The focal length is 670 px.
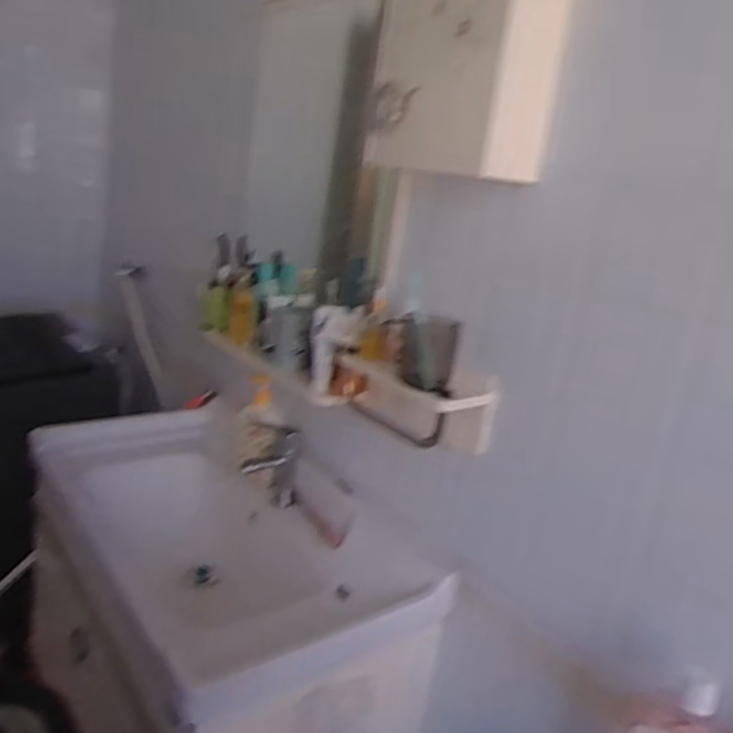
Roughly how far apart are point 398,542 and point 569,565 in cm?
29.5

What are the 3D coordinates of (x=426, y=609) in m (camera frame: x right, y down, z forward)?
(0.089, 0.369, 1.063)

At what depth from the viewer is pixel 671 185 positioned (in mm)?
790

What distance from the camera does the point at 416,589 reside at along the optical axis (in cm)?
109.7

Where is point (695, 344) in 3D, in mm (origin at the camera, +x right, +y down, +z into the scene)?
(372, -27, 785)

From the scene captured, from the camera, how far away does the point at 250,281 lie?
133.3cm

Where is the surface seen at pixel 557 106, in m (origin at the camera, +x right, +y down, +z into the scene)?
(0.251, -0.342, 0.870)

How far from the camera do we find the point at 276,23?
1.31 m

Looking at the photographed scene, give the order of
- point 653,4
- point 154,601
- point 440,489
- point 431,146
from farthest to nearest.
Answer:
1. point 154,601
2. point 440,489
3. point 431,146
4. point 653,4

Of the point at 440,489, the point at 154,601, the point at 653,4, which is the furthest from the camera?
the point at 154,601

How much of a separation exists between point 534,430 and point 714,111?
0.46 m

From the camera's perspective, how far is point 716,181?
753mm

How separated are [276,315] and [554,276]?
53.5 cm

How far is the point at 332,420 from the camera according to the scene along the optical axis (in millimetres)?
1208

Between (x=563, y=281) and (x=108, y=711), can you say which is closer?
(x=563, y=281)

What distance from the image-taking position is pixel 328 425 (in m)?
1.22

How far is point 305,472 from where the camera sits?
1281mm

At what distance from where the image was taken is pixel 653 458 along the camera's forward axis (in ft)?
2.74

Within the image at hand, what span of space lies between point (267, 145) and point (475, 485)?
84.4 centimetres

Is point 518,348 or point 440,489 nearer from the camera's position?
point 518,348

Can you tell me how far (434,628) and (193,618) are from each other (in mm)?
407

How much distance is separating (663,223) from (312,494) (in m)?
0.77

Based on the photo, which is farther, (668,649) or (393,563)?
(393,563)
